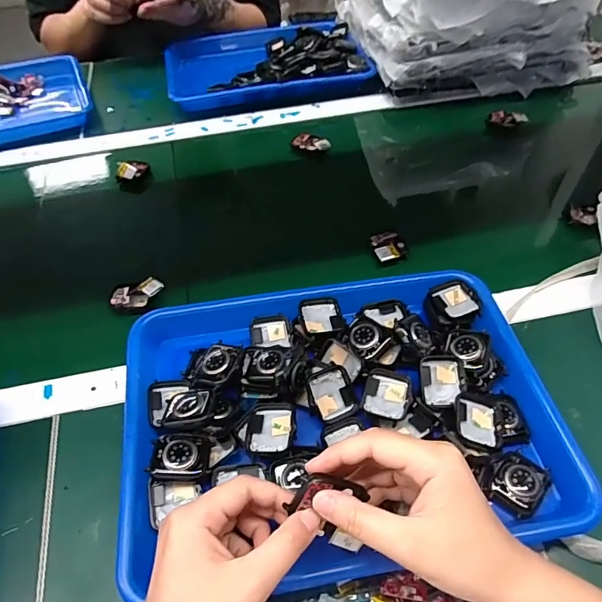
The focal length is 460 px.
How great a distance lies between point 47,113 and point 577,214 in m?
0.821

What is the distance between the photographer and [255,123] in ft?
2.372

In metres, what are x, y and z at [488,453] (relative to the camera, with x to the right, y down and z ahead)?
(0.139, 0.114, 0.330)

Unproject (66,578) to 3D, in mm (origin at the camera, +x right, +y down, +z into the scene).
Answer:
(-169, 202, 310)

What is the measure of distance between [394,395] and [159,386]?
193mm

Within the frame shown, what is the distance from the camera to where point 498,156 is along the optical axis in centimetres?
82.3

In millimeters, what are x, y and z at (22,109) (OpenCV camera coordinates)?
(-462, -310, 803)

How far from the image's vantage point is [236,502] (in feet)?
0.824

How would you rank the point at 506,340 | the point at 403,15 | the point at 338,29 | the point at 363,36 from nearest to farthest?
the point at 506,340
the point at 403,15
the point at 363,36
the point at 338,29

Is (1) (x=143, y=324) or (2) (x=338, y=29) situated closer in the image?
(1) (x=143, y=324)

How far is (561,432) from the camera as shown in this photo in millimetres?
333

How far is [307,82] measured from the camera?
75.4 centimetres

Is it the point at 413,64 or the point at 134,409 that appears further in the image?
the point at 413,64

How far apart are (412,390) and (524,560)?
0.148 metres

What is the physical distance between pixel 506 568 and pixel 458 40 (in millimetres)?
692

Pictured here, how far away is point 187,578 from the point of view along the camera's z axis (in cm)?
22.0

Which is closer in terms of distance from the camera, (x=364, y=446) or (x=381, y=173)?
(x=364, y=446)

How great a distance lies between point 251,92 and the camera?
2.472 ft

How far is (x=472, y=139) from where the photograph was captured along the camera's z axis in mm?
790

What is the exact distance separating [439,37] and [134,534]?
2.370 ft

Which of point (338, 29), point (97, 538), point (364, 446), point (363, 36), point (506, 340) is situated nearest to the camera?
point (364, 446)

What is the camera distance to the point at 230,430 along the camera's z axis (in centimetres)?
34.5

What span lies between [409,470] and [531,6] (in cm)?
72.0
